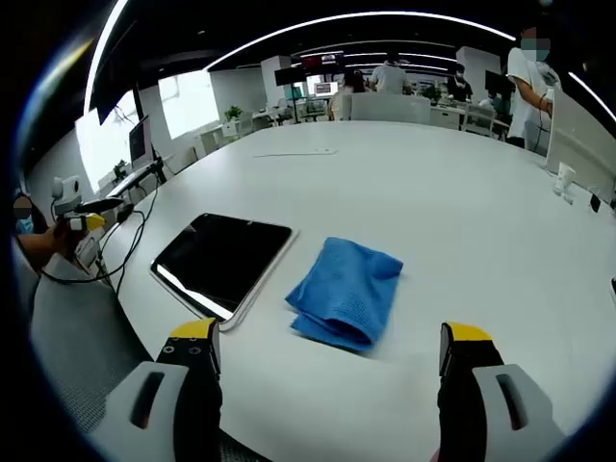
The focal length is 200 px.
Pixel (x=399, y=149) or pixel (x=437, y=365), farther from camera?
Pixel (x=399, y=149).

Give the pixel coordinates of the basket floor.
Not in the image.

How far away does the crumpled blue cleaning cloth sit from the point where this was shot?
16.9 centimetres.

